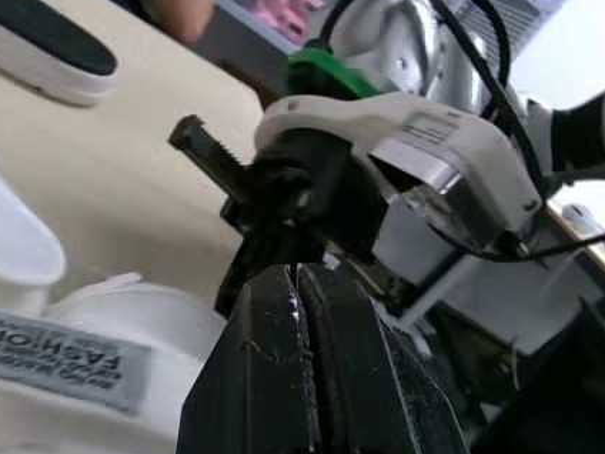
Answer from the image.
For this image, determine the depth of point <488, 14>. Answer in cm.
Somewhere near 26.6 cm.

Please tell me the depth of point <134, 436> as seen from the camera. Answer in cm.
I'd say 8.5 cm.

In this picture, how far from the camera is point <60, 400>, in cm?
Somewhere near 9.2 cm.

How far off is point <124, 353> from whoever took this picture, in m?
It's about 0.102 m away.

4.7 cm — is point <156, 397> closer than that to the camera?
no

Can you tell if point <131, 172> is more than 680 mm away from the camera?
no

